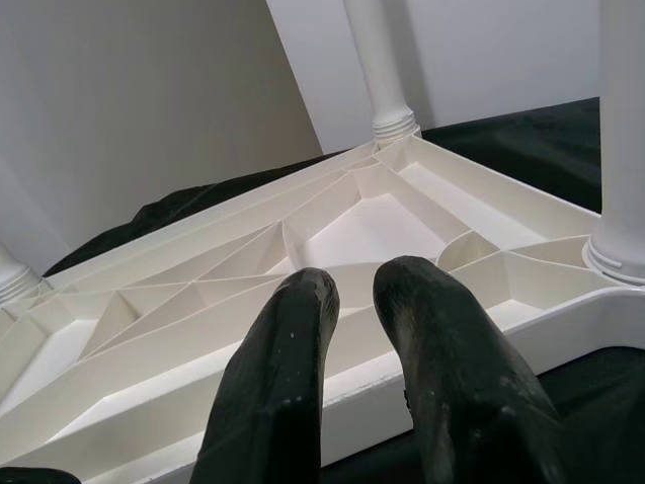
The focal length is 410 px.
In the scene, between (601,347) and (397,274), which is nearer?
(397,274)

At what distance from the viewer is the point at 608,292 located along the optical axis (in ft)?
0.540

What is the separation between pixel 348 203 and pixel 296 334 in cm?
33.7

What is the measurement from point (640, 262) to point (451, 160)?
0.689 ft

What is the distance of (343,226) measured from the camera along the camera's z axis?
374 millimetres

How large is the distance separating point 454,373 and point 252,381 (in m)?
0.030

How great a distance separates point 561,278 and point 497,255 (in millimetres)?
29

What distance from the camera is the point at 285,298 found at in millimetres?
77

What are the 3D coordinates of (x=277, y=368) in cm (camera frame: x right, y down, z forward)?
(-0.7, 1.9, 6.3)

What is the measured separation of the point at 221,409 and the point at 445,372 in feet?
0.114

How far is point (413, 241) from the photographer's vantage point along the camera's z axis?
0.313 m

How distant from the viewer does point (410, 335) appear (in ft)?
0.255

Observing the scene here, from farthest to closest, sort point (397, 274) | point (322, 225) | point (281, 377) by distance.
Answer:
point (322, 225) → point (397, 274) → point (281, 377)

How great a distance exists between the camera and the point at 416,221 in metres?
0.336

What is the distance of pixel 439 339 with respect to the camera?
2.62 inches

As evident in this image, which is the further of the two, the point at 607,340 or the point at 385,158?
the point at 385,158

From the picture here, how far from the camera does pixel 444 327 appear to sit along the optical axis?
2.65 inches

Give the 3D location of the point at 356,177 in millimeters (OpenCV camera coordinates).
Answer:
(34, -64, 406)

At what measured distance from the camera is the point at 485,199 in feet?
1.047

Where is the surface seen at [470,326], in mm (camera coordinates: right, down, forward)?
(24, 14, 66)

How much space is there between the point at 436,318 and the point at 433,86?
0.501 meters

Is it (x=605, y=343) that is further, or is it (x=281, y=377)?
(x=605, y=343)

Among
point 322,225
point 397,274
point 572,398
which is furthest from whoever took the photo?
point 322,225
